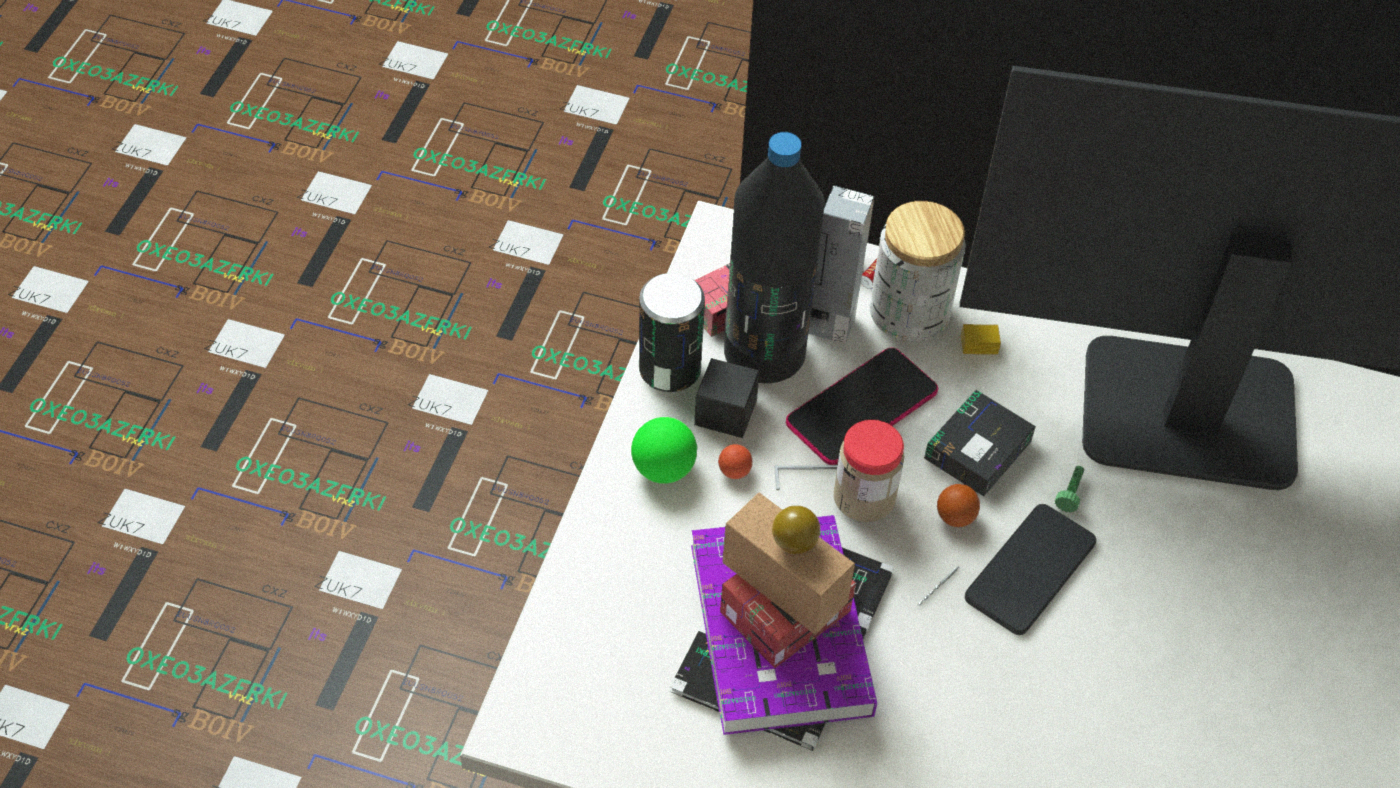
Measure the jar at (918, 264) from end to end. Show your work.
Actual size ≈ 15.1 cm
Edge pixels: (906, 340), (929, 202)
Size in the image = √((929 - 906)² + (340 - 202)²) = 140 px
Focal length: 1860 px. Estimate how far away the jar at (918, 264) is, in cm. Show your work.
Distance = focal length · actual size / size in the image = 1860 · 15.1 / 140 = 200.6 cm
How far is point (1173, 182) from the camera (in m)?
1.694
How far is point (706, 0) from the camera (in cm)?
359.1
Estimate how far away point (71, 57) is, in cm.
343.7
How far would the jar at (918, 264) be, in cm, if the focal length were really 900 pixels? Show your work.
Distance = focal length · actual size / size in the image = 900 · 15.1 / 140 = 97.1 cm
